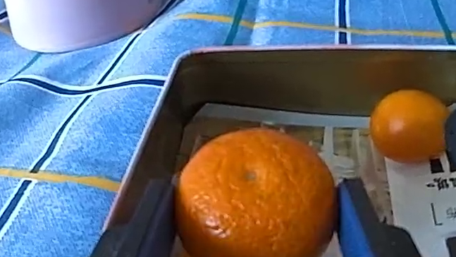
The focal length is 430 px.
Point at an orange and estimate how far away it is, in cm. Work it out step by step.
Position in the image: (257, 195)
Edges: (178, 230), (334, 189)
Span in the image = sqrt((334 - 178)^2 + (230 - 189)^2) = 161 px
Real span: about 4.2 cm
Distance = focal length * real span / span in the image = 430 * 4.2 / 161 = 11.2 cm
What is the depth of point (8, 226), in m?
0.17
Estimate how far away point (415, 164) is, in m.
0.19
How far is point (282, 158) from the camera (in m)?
0.11
